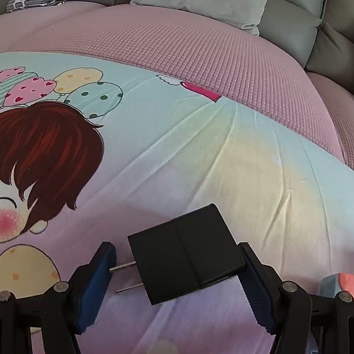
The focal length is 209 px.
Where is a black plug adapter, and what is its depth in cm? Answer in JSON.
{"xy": [186, 253], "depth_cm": 9.5}
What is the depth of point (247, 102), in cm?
26.1
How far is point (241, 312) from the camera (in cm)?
11.9
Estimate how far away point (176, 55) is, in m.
0.28
